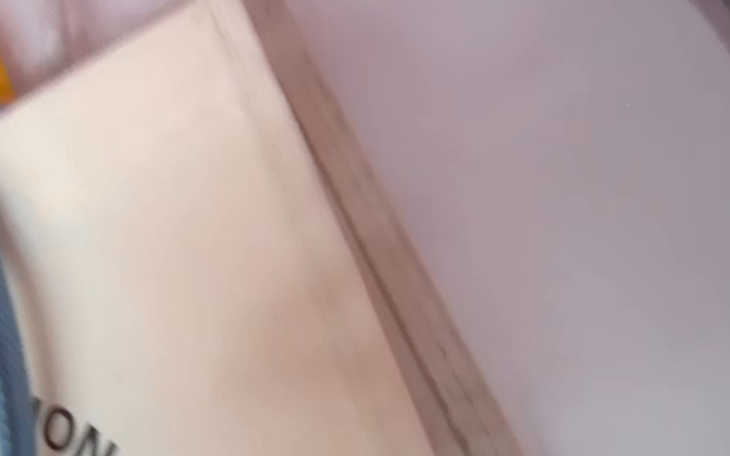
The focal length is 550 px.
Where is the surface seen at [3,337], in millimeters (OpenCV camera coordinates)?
(-103, 28, 136)

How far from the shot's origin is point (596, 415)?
7.42 inches

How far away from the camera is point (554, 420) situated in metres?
0.19

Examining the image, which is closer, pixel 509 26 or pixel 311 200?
pixel 311 200

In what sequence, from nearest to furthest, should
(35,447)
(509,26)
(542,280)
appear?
(35,447)
(542,280)
(509,26)

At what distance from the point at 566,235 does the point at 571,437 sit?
0.06 m

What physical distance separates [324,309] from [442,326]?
0.134 feet

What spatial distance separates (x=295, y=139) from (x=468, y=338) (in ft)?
0.28

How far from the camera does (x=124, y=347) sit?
0.15m

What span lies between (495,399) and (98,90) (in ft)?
0.47

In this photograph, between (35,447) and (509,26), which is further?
(509,26)

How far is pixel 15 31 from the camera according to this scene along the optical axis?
260 millimetres

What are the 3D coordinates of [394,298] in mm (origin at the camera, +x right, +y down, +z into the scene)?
(7, 20, 179)

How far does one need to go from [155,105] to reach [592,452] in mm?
159

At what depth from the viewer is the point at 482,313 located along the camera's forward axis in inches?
7.85

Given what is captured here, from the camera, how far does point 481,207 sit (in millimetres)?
211

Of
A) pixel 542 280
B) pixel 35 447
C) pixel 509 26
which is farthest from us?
pixel 509 26

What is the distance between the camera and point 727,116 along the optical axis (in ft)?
0.70

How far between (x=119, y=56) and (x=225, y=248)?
0.06 metres

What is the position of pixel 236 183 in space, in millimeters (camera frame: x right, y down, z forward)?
(-37, -12, 160)

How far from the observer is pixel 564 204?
20.9 centimetres

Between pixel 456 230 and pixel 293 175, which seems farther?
pixel 456 230

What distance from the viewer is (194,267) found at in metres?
0.15
